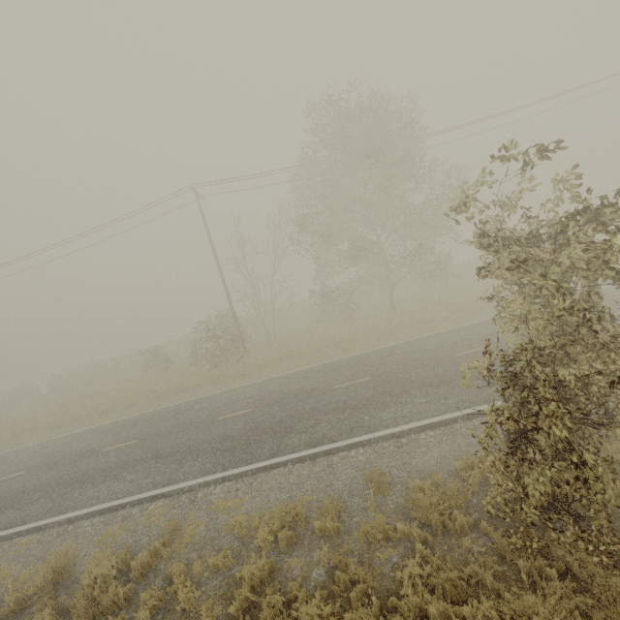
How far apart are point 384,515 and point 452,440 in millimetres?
2845

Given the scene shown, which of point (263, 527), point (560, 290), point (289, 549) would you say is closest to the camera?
point (560, 290)

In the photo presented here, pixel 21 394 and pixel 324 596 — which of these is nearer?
pixel 324 596

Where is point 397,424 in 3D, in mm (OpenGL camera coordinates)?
(2574, -3370, -9102)

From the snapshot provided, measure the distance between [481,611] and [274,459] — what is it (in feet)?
19.3

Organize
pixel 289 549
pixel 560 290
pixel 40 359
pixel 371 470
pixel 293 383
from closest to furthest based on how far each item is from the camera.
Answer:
pixel 560 290 < pixel 289 549 < pixel 371 470 < pixel 293 383 < pixel 40 359

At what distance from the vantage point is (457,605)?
172 inches

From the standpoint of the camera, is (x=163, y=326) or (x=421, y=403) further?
(x=163, y=326)

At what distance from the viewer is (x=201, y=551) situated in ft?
22.6

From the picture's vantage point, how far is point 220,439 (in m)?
11.1

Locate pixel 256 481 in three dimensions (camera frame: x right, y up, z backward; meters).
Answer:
(-1.50, -4.78, -8.62)

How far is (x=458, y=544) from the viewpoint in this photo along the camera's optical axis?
5504 mm

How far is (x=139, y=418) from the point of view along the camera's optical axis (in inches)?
615

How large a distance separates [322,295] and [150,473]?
15.9 meters

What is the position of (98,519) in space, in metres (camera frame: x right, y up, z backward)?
(-6.10, -6.05, -8.94)

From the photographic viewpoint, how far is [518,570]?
16.3 ft

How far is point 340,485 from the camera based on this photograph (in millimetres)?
7625

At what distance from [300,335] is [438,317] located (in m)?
9.80

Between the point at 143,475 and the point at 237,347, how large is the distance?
40.1 feet

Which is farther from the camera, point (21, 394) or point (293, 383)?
point (21, 394)

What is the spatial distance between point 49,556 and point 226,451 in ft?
16.0
